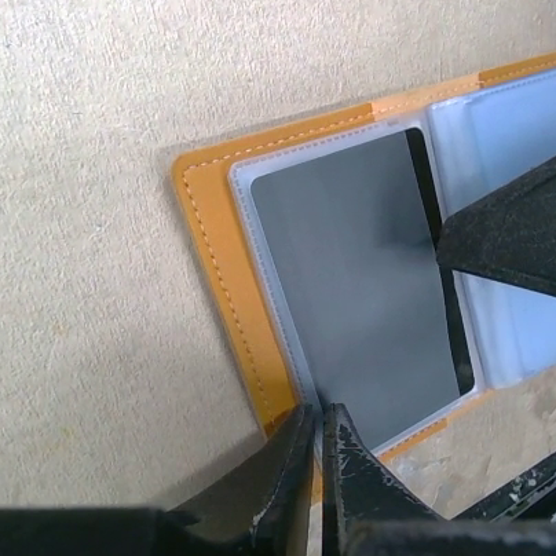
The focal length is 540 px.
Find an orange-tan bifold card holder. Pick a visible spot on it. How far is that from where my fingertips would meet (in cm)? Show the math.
Where the fingertips would meet: pixel (318, 416), depth: about 14.8 cm
Orange-tan bifold card holder: pixel (315, 215), depth: about 14.4 cm
Ahead = object depth - fingertip depth = 14.4 - 14.8 = -0.4 cm
Right of the fingertips: about -0.1 cm
Down from the fingertips: about -5.5 cm
Straight-line distance = sqrt(ahead^2 + right^2 + down^2) = sqrt((-0.4)^2 + (-0.1)^2 + (-5.5)^2) = 5.5 cm
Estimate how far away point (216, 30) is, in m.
0.13
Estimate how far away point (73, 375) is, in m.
0.12
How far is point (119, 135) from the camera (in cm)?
12.1
